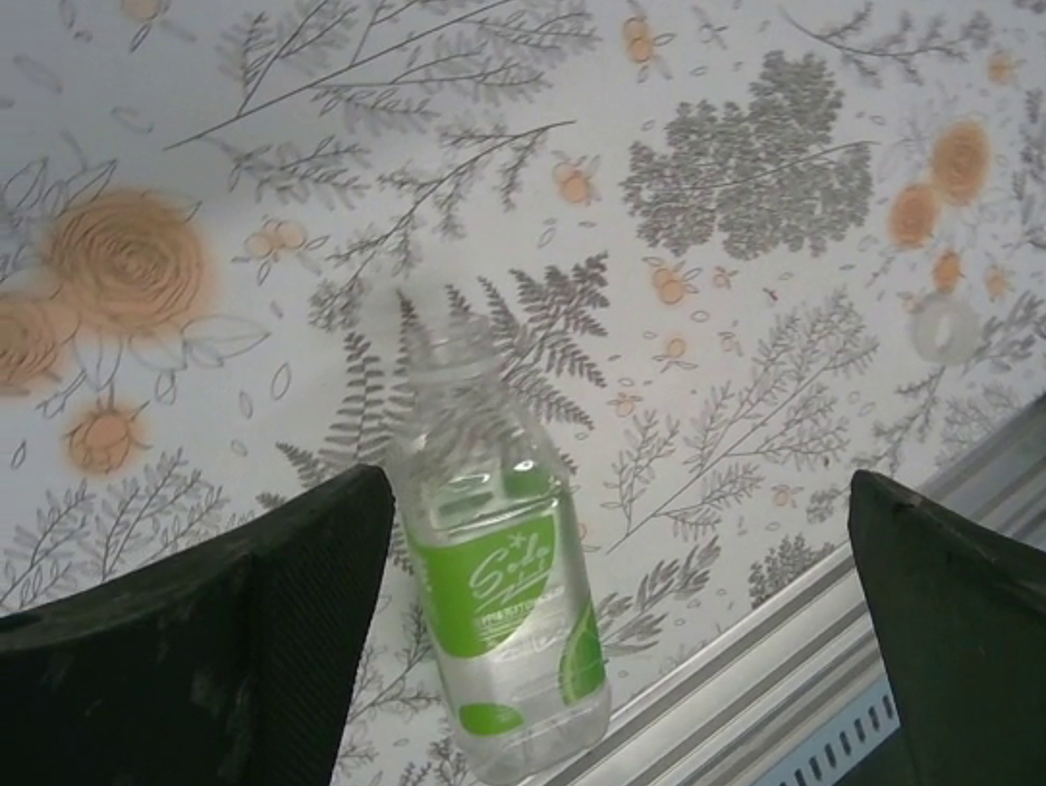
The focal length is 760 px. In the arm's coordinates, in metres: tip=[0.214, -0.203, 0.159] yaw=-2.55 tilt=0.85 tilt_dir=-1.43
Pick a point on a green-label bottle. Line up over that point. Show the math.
Green-label bottle: at (493, 589)
Spot straight below the gripper: (441, 391)
Offset right in the image ≈ 0.002 m
Offset up in the image ≈ -0.058 m
Image right, in the arm's axes = (cos(yaw), sin(yaw)) = (cos(-2.55), sin(-2.55)) = (-0.830, -0.558)
Image up, in the arm's axes = (-sin(yaw), cos(yaw)) = (0.558, -0.830)
Move = offset right × image right + offset up × image up = 0.002 × (-0.830, -0.558) + (-0.058) × (0.558, -0.830) = (-0.034, 0.047) m
Goal = tip + move = (0.214, -0.203) + (-0.034, 0.047) = (0.180, -0.156) m
Distance to move = √((-0.034)² + 0.047²) = 0.058 m
Already lined up (within 0.02 m)? 0.058 ≥ 0.02, so no
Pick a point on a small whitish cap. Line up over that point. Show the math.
Small whitish cap: at (946, 325)
Spot straight below the gripper: (441, 391)
Offset right in the image ≈ 0.265 m
Offset up in the image ≈ 0.020 m
Image right, in the arm's axes = (cos(yaw), sin(yaw)) = (cos(-2.55), sin(-2.55)) = (-0.830, -0.558)
Image up, in the arm's axes = (-sin(yaw), cos(yaw)) = (0.558, -0.830)
Move = offset right × image right + offset up × image up = 0.265 × (-0.830, -0.558) + 0.020 × (0.558, -0.830) = (-0.209, -0.164) m
Goal = tip + move = (0.214, -0.203) + (-0.209, -0.164) = (0.005, -0.367) m
Distance to move = √((-0.209)² + (-0.164)²) = 0.266 m
Already lined up (within 0.02 m)? 0.266 ≥ 0.02, so no
